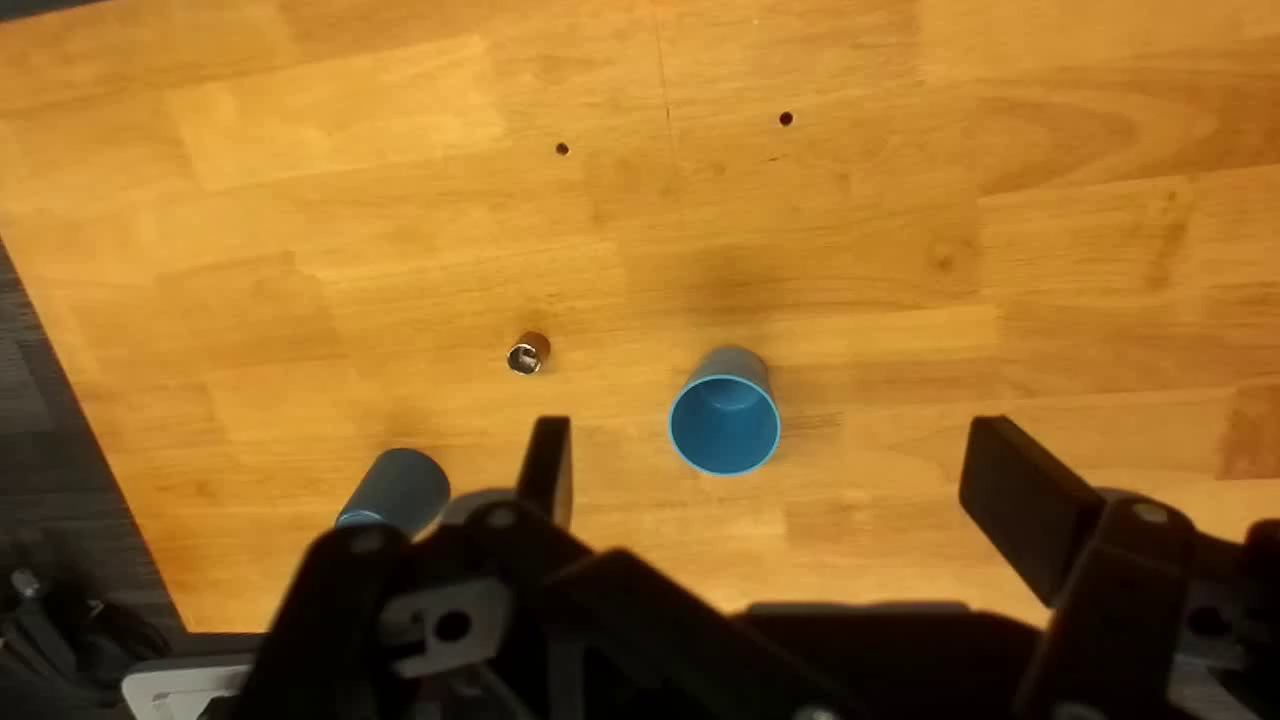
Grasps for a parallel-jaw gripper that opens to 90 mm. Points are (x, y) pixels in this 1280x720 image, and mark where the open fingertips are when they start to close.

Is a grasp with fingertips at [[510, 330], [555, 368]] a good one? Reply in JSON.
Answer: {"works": true}

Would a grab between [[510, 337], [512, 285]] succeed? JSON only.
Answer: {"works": false, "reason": "finger_hits_object"}

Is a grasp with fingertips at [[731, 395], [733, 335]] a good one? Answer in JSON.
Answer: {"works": true}

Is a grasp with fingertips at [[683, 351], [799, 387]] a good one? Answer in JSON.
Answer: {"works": false, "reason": "blocked"}

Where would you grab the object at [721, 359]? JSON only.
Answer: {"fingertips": [[731, 398], [732, 332]]}

